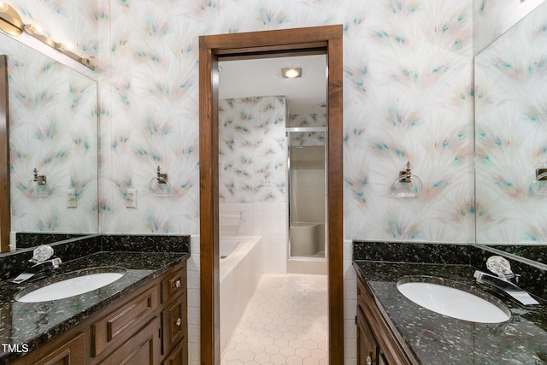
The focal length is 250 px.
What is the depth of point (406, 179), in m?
1.390
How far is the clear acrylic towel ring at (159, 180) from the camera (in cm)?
158.5
